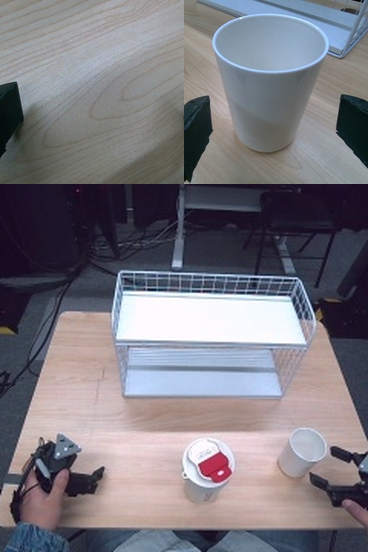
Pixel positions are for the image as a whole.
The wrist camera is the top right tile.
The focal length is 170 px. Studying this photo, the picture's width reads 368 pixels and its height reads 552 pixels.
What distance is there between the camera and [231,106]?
0.123 meters

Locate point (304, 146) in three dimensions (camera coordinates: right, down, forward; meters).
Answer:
(0.028, 0.054, 0.168)

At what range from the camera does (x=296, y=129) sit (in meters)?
0.151

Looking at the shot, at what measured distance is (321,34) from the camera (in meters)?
0.110

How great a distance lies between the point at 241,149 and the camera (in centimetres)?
15.8

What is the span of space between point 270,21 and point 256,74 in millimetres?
64

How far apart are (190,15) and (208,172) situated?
1.164ft

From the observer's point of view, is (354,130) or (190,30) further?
(190,30)

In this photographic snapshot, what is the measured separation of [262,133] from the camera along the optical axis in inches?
5.12

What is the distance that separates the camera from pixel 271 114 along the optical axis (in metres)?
0.111

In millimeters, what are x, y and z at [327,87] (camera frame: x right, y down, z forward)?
(69, -7, 231)

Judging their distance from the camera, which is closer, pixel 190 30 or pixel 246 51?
pixel 246 51

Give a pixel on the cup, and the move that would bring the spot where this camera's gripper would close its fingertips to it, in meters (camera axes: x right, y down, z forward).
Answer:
(270, 77), offset (-0.001, -0.016, -0.029)

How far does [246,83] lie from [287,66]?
2.61 inches

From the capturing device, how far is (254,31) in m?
0.132

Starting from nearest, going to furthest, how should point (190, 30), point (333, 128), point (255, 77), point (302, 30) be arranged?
point (255, 77)
point (302, 30)
point (333, 128)
point (190, 30)

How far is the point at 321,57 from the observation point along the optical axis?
94 mm

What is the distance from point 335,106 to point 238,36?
144 mm
